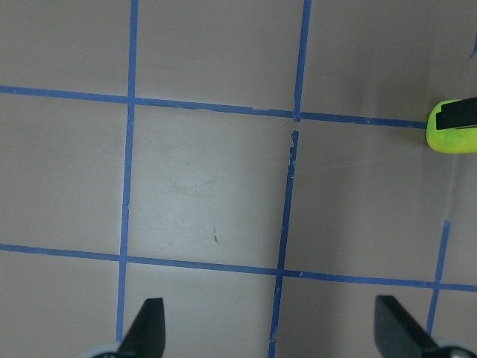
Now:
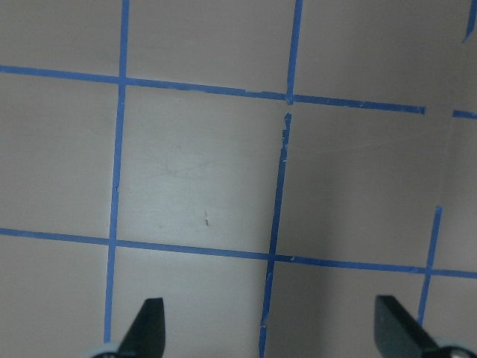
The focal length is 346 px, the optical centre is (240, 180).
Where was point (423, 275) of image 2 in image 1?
[432, 289]
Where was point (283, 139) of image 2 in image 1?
[290, 156]
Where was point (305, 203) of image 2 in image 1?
[313, 219]
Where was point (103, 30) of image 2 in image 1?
[112, 51]
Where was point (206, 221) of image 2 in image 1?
[214, 237]
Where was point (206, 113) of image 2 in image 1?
[214, 131]
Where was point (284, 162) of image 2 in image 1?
[292, 178]
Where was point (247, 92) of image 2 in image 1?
[254, 110]
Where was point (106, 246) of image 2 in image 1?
[117, 262]
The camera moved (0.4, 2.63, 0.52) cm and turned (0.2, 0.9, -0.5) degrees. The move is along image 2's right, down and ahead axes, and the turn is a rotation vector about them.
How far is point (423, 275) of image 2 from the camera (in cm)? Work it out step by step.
Match in image 1: (432, 289)
Lens distortion: small
With the camera's turn undone = (432, 289) rotated by (-0.2, -0.9, 0.5) degrees = (424, 291)
Parallax in y = 291 - 275 = 16 px
Pixels from centre = 291 - 180 = 111 px
Depth = (focal length × move down - pixels from centre × move ahead) / parallax = (346 × 2.63 - 111 × 0.52) / 16 = (909.98 - 57.72) / 16 = 852.26 / 16 = 53.3 cm
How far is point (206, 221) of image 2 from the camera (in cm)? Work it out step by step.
Match in image 1: (214, 237)
Lens distortion: small
With the camera's turn undone = (214, 237) rotated by (-0.2, -0.9, 0.5) degrees = (208, 238)
Parallax in y = 238 - 221 = 17 px
Pixels from centre = 238 - 180 = 58 px
Depth = (focal length × move down - pixels from centre × move ahead) / parallax = (346 × 2.63 - 58 × 0.52) / 17 = (909.98 - 30.16) / 17 = 879.82 / 17 = 51.8 cm
